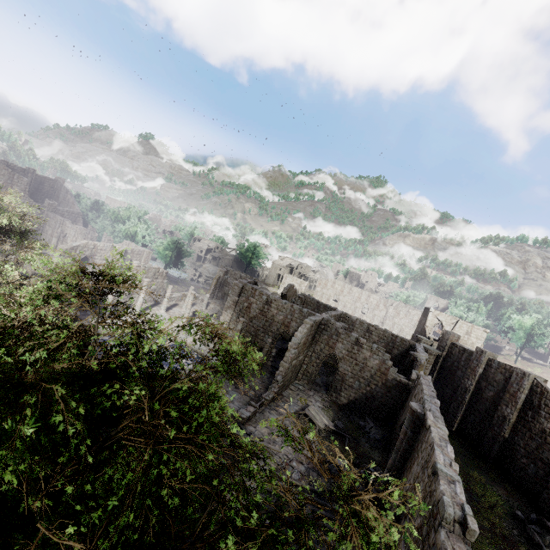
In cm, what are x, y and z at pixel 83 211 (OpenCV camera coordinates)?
(-5306, -1753, 7631)

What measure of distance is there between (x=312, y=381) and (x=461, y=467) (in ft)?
42.5

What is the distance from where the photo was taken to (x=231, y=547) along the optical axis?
388cm

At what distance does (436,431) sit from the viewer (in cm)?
1189

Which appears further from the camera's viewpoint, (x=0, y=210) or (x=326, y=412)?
(x=326, y=412)

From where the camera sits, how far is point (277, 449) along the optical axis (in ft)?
55.9

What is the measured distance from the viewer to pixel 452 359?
30.3 m

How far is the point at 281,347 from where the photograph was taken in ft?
106

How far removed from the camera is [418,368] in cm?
2534

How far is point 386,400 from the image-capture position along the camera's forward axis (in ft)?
79.0

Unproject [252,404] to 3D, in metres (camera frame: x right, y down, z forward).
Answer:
(-1.63, 9.23, 19.62)

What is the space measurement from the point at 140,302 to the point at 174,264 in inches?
994

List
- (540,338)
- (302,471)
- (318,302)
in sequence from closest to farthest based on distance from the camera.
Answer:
(302,471)
(318,302)
(540,338)

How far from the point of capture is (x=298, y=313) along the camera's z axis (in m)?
28.1

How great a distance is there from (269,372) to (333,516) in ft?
46.9

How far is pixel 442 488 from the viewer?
815 cm

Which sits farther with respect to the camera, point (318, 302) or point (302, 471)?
point (318, 302)

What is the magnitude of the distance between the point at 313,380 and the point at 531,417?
1718 cm

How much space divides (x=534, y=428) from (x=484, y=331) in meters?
18.1

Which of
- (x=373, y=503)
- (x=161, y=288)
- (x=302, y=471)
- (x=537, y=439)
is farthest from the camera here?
(x=161, y=288)

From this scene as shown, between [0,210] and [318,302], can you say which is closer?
[0,210]

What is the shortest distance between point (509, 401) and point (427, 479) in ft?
64.2

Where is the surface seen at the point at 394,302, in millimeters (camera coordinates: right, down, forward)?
(31660, 7376, 72625)
